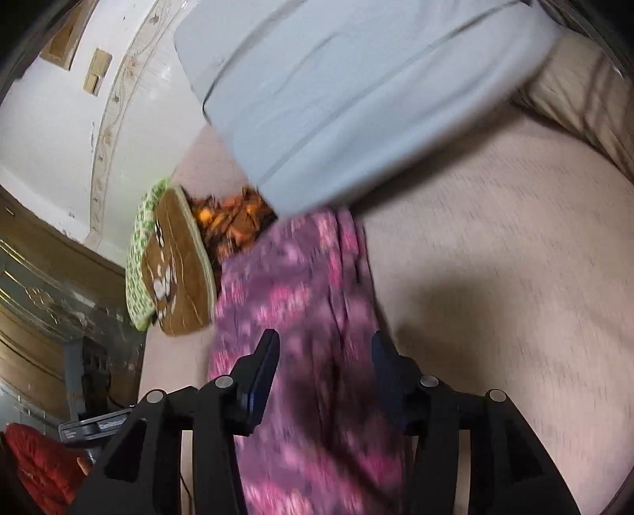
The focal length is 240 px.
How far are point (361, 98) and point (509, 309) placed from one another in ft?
0.535

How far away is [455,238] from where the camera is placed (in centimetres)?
15.0

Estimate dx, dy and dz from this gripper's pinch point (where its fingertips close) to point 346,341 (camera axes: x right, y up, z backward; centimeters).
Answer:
(1.5, -0.8, -2.0)

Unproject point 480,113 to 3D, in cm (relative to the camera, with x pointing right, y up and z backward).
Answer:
(10.7, 10.6, -11.3)

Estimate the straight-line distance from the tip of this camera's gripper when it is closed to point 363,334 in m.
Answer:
0.032

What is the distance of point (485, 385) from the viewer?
3.89 inches

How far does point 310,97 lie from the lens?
148 mm

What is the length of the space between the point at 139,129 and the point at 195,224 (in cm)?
51.7

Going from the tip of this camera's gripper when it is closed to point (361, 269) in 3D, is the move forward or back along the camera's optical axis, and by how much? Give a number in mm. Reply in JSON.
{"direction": "forward", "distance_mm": 61}

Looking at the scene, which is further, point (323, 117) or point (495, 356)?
point (323, 117)

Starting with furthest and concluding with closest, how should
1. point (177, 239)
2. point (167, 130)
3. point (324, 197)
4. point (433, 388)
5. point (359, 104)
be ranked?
point (167, 130) > point (177, 239) > point (324, 197) > point (359, 104) > point (433, 388)

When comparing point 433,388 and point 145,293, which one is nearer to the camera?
point 433,388

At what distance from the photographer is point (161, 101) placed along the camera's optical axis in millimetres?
447

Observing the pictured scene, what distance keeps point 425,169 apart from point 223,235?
32.6 centimetres

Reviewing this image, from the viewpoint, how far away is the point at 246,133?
17.8cm

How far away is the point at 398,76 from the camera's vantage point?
0.120 metres

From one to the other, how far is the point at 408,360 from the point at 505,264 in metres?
0.092

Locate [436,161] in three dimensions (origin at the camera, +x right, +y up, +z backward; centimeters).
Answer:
(10.5, 10.0, -18.8)

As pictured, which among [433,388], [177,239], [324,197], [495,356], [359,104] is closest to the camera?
[433,388]

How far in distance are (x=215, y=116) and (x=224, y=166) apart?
0.174 m

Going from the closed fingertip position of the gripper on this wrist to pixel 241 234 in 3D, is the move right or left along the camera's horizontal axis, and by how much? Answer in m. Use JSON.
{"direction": "left", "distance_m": 0.132}

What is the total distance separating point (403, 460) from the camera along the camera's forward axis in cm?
9.6

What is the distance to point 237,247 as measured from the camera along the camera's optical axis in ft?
1.293

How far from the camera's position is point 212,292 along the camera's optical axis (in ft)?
1.212

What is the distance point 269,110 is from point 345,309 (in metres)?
0.166

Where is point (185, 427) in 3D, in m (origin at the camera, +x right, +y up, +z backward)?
(-0.047, -0.054, -0.062)

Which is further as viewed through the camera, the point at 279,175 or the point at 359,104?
the point at 279,175
